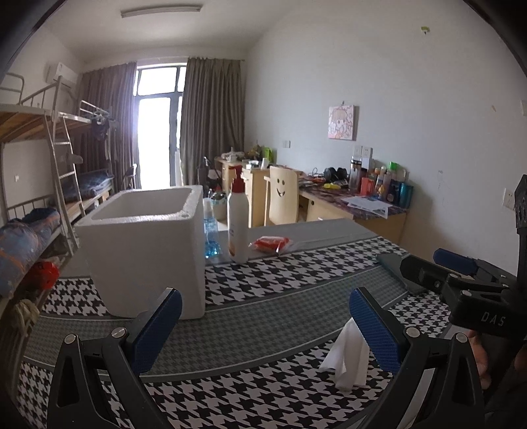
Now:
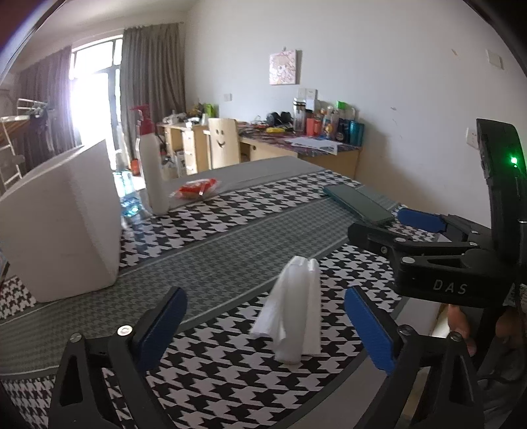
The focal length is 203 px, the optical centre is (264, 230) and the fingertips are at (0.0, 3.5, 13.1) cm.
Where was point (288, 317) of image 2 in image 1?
[348, 357]
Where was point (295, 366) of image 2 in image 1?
[348, 392]
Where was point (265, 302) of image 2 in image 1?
[331, 347]
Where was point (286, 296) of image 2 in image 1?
[347, 344]
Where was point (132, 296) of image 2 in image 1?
[221, 330]
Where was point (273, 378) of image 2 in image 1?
[332, 399]
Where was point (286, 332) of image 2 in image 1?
[346, 368]
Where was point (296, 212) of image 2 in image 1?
[355, 277]
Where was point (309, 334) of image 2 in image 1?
[360, 371]
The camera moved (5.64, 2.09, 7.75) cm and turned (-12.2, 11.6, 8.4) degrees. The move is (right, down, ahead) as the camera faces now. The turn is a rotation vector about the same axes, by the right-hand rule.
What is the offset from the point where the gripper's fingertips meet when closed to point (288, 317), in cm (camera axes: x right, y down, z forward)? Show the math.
Same point in image 1: (348, 357)
Lens distortion: too large to triangulate
Estimated depth ≈ 17.2 cm
Right of the camera ≈ 2.2 cm
Down from the camera ≈ 7.9 cm
From the fingertips = (right, down, depth) - fingertips = (2.2, 7.9, 17.2) - (0.0, 3.5, 13.1) = (2.2, 4.4, 4.1) cm
If I closed now, would that point be between the fingertips? no
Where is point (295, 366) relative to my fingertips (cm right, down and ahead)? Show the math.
Same point in image 1: (348, 392)
Lens distortion: too large to triangulate
Estimated depth ≈ 14.5 cm
Right of the camera ≈ 2.7 cm
Down from the camera ≈ 11.7 cm
From the fingertips = (right, down, depth) - fingertips = (2.7, 11.7, 14.5) - (0.0, 3.5, 13.1) = (2.7, 8.2, 1.4) cm
If I closed now, would that point be between the fingertips? no
